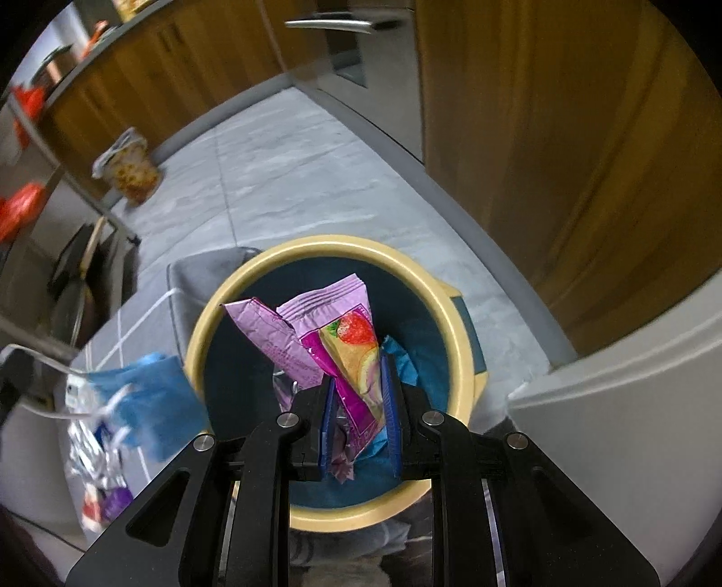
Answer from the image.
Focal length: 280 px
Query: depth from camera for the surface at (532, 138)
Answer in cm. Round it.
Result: That's 22 cm.
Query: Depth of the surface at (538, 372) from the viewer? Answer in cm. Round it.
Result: Approximately 41 cm.
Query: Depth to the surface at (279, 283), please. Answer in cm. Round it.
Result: 29 cm, roughly.
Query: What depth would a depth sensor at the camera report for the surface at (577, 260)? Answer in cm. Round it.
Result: The depth is 25 cm.
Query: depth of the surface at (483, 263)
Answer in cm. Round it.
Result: Depth: 51 cm.
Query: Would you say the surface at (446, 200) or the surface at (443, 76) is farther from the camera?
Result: The surface at (446, 200).
